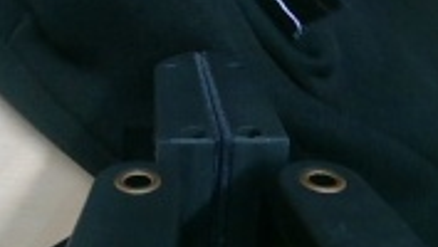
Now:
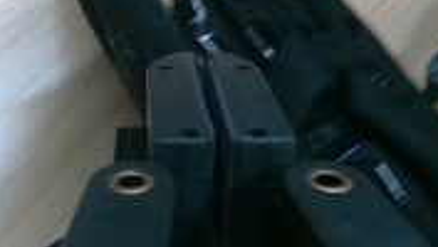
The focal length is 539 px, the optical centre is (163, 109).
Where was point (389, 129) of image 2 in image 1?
moved
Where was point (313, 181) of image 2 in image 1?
on the gripper
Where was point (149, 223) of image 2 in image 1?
on the gripper
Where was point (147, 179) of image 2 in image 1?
on the gripper
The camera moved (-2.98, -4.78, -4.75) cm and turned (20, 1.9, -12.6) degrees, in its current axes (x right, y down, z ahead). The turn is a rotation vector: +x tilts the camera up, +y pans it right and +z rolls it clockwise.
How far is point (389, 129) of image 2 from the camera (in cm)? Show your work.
Match in image 1: it moved, so can't triangulate
Depth by eye ≈ 20.3 cm
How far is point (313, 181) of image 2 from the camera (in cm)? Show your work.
Match in image 1: it moves with the camera, so can't triangulate
Depth by eye ≈ 7.6 cm
